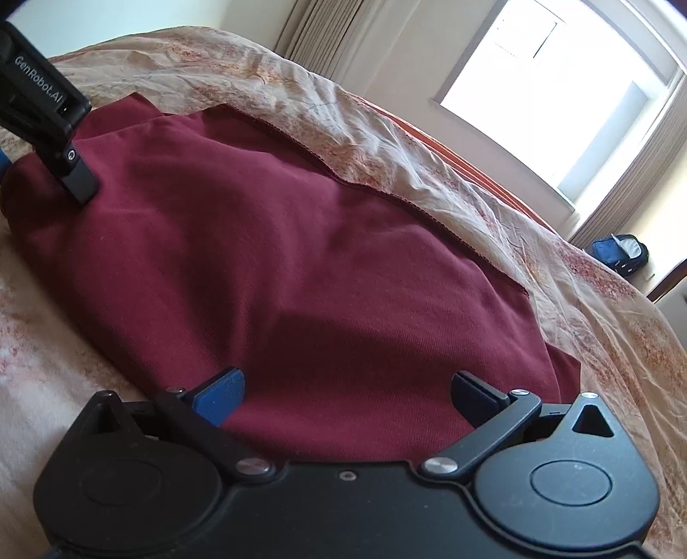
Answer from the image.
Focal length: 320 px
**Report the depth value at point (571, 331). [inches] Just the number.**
15.2

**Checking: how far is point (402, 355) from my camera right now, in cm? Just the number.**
17.9

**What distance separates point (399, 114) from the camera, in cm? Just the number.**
224.3

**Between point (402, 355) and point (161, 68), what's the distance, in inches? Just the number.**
19.6

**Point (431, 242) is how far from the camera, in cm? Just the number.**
26.6

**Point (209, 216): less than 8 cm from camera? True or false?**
False

